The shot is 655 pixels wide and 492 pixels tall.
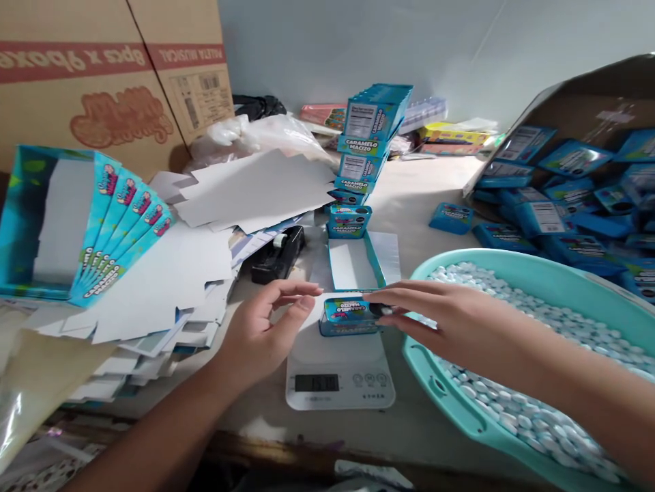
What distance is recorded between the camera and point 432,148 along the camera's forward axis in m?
0.85

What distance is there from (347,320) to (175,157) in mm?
564

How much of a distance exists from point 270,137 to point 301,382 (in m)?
0.62

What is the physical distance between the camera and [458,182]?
29.24 inches

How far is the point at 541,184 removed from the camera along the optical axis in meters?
0.60

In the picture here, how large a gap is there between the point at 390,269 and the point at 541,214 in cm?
34.6

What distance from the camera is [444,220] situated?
536 millimetres

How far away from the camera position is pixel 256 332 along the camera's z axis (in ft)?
0.59

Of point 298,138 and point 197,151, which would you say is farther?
point 298,138

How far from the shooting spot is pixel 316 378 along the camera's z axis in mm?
270

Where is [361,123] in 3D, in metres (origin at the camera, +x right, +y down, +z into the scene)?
(0.053, -0.261, 0.356)

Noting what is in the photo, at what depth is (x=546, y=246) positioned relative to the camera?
472 millimetres

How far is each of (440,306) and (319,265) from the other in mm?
279

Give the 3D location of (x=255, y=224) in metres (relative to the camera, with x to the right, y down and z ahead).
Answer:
(-0.131, -0.052, 0.387)

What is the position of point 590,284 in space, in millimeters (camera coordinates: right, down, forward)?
(354, 69, 323)

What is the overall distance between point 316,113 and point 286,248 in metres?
0.78

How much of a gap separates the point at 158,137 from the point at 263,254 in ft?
1.21

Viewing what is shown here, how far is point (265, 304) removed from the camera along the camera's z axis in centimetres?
19.3

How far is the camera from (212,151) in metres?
0.52
